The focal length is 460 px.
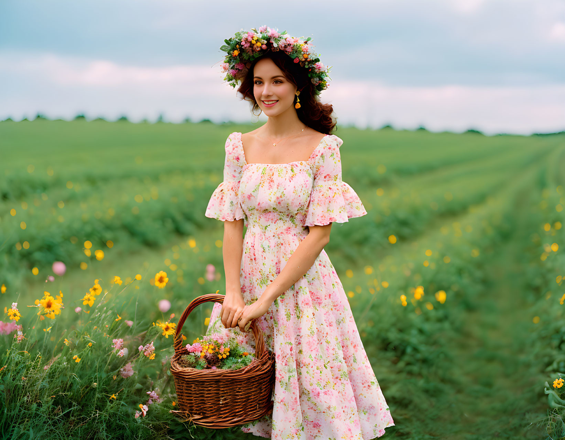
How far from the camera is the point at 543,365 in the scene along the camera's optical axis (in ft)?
11.9

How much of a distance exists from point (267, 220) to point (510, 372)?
9.29ft

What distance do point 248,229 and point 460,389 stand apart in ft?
7.95

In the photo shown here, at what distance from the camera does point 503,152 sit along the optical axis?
79.5 feet

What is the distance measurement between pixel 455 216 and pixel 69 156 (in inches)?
358

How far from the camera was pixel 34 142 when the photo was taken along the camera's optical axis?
506 inches

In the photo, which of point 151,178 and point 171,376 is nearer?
point 171,376

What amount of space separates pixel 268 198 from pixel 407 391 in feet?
6.89

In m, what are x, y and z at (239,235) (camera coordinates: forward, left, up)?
(2.63, 0.24, -0.09)

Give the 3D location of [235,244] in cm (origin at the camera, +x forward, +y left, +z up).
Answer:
(260, 27, -14)

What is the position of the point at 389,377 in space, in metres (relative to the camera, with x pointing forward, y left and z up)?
(3.63, -0.84, -1.24)

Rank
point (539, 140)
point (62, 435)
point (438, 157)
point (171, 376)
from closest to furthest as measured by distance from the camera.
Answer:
point (62, 435)
point (171, 376)
point (438, 157)
point (539, 140)

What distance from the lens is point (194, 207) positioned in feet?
23.9

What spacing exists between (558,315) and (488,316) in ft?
3.68

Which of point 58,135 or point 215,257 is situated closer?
point 215,257

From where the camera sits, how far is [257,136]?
265 centimetres

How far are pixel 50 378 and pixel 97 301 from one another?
0.90 m

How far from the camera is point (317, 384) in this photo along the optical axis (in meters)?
2.37

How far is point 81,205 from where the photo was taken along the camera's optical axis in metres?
6.72

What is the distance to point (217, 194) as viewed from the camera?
105 inches

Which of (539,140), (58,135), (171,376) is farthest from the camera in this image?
(539,140)

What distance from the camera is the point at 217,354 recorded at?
236cm
